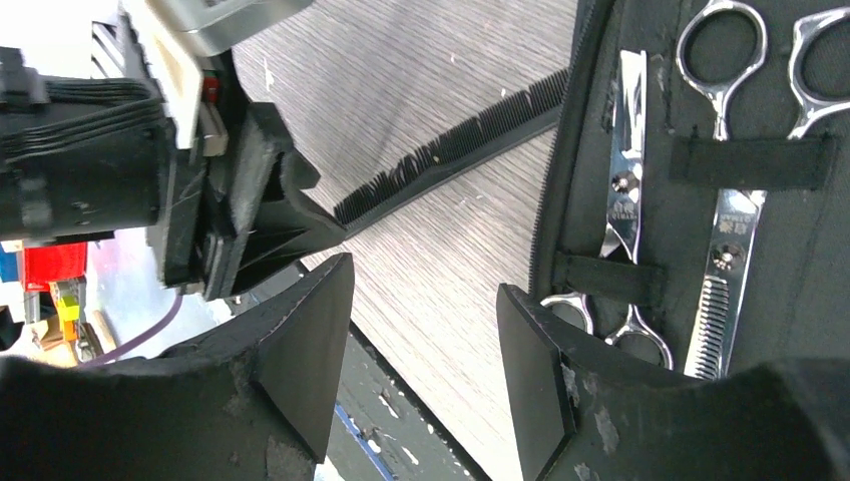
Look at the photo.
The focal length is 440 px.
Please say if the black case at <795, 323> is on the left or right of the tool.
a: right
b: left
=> a
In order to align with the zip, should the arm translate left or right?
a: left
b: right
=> b
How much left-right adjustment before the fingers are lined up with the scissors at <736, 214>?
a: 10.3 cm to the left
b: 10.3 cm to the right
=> b
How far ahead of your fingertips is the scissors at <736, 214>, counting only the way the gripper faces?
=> 1.3 cm
